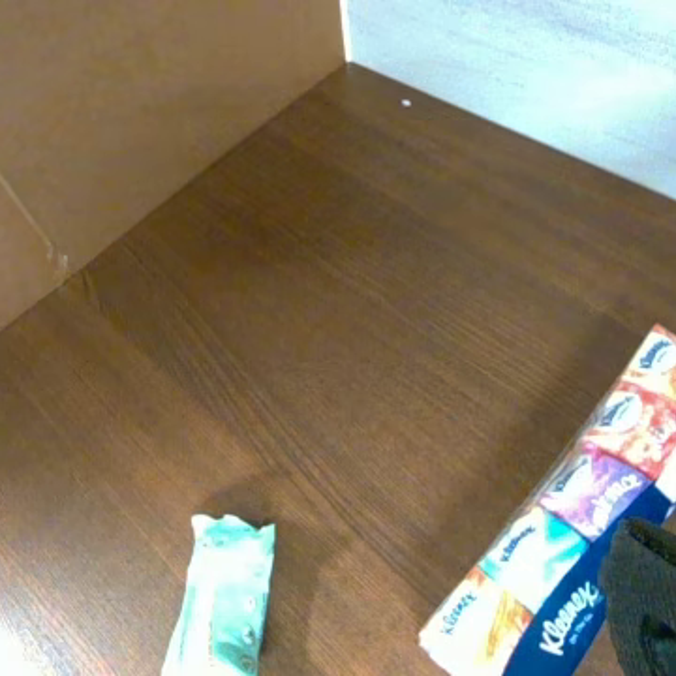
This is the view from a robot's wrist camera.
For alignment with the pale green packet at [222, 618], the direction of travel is left.
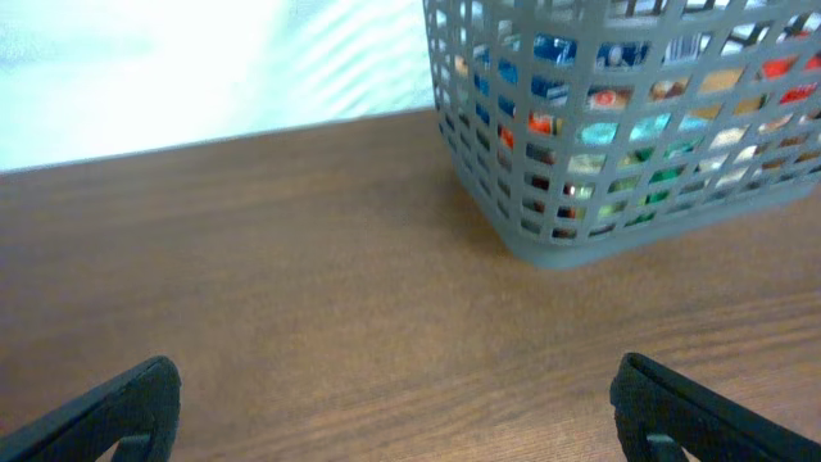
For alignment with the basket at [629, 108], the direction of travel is right.
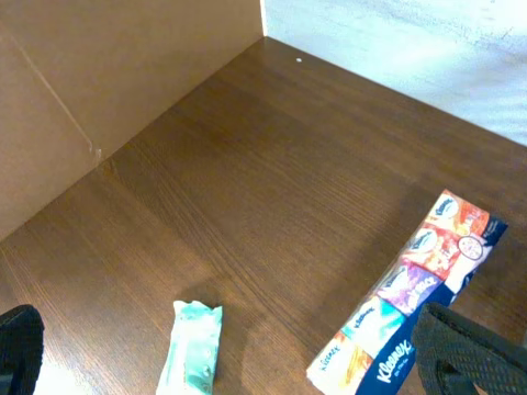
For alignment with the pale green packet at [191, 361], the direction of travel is left.
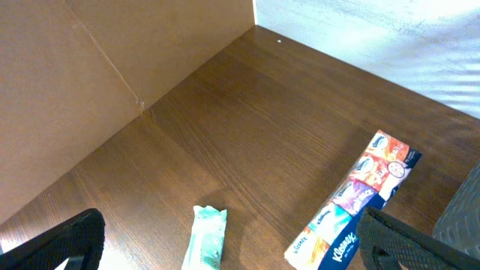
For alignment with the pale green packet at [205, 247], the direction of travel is left.
